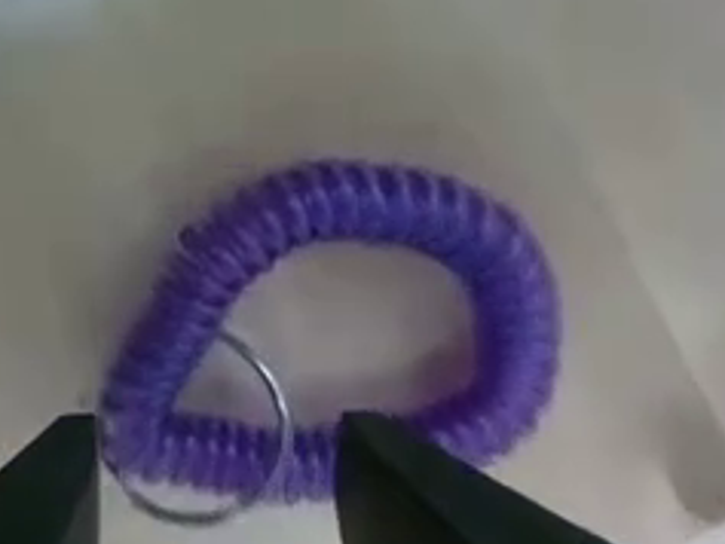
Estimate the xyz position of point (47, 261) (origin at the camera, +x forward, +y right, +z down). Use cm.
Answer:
(11.6, -3.8, -0.1)

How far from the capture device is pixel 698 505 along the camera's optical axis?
14.5cm

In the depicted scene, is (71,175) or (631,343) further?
(631,343)

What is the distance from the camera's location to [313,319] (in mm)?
123

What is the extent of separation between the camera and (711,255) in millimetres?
131

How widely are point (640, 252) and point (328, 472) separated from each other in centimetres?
4.6

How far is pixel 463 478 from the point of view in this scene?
0.299ft

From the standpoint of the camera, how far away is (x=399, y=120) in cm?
11.7

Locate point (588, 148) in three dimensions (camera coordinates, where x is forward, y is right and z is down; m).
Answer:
(0.123, 0.025, -0.014)

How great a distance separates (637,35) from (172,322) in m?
0.061

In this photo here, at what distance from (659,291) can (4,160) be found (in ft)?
0.264

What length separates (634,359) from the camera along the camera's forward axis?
0.441ft

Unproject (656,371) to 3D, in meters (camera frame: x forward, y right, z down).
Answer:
(0.136, 0.036, 0.013)

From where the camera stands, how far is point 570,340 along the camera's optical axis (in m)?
0.132

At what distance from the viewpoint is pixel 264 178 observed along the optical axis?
11.6 cm

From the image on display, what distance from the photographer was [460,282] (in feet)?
0.409

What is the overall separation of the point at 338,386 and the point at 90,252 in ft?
0.116

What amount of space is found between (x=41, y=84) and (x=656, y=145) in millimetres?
71
